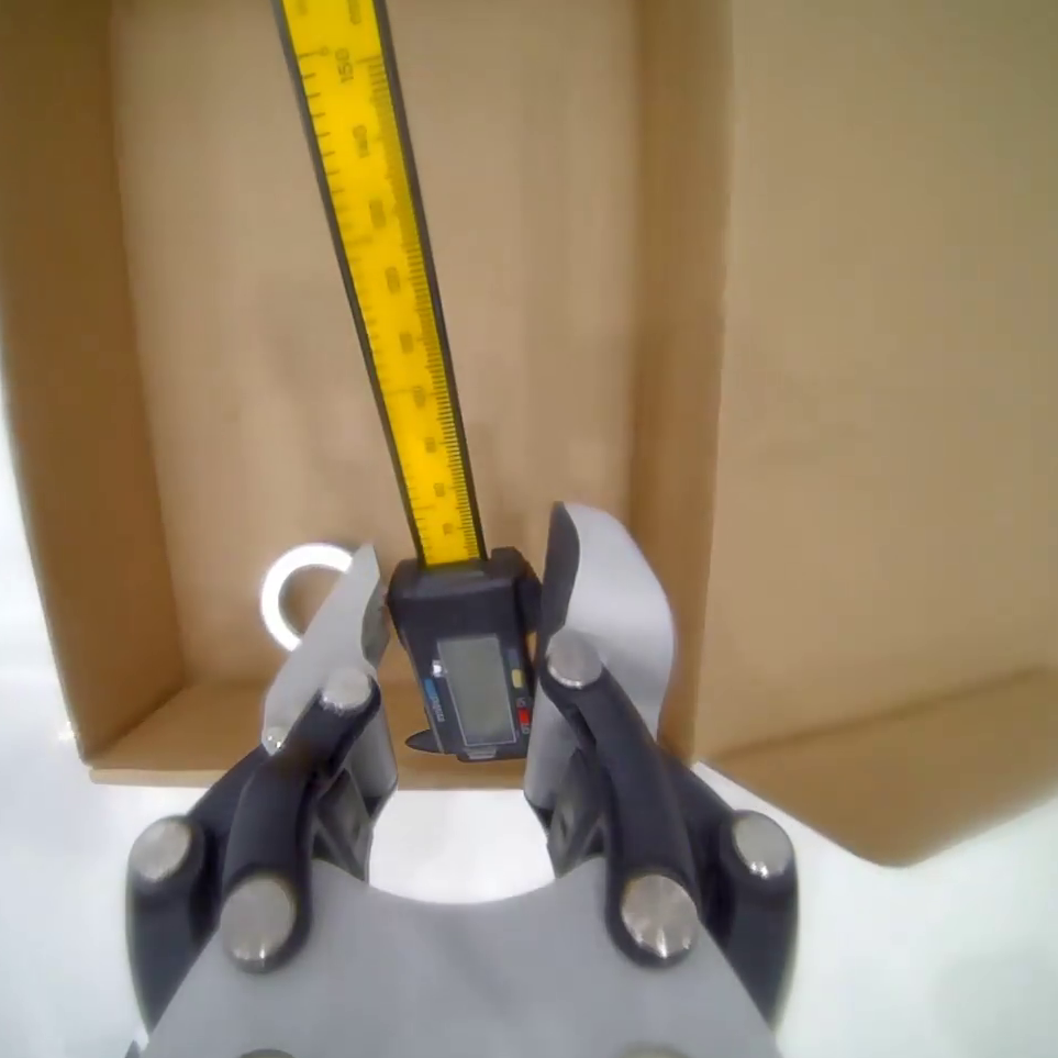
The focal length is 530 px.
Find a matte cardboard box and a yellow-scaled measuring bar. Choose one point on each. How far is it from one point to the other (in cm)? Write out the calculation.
Matte cardboard box: pixel (830, 296), depth ~ 14.4 cm
Yellow-scaled measuring bar: pixel (336, 42), depth ~ 7.5 cm
Offset across the image ~ 12.1 cm
Depth offset = 14.4 - 7.5 = 6.9 cm
Total distance = sqrt(offset across the image**2 + depth offset**2) = sqrt(12.1**2 + 6.9**2) = 13.9 cm
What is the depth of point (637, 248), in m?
0.195
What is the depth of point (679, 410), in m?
0.172
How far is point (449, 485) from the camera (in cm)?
11.0
